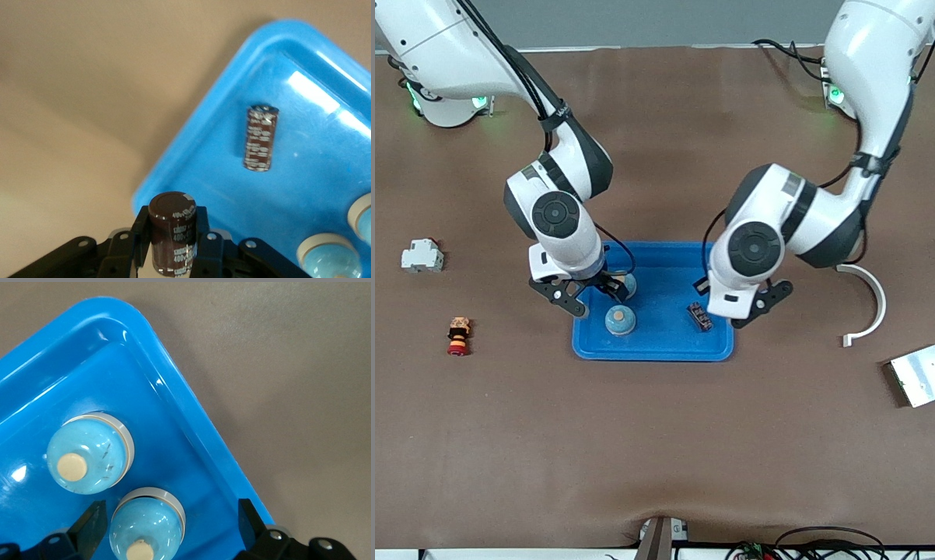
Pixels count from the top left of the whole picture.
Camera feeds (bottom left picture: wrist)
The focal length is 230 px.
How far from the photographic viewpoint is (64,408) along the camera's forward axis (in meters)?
0.189

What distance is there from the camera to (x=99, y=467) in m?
0.157

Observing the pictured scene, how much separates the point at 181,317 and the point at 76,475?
0.141m

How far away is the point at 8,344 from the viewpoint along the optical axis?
0.601 ft

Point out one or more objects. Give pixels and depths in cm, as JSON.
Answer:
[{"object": "bell", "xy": [148, 528], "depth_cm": 16.6}]

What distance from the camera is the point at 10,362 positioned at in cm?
15.2

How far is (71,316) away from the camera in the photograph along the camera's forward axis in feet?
0.481

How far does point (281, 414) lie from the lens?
0.616ft

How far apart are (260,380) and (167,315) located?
0.091 m

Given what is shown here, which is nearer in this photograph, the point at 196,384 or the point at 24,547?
the point at 196,384

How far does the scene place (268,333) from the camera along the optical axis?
0.582 ft

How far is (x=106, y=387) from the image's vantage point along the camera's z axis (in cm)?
18.5

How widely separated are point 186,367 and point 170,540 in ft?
0.449

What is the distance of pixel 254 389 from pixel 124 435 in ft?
0.369

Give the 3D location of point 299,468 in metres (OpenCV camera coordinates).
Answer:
(0.099, 0.041, 0.195)

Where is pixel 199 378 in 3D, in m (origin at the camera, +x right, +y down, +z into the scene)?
(0.010, -0.035, 0.184)

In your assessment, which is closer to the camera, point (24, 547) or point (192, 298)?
point (192, 298)
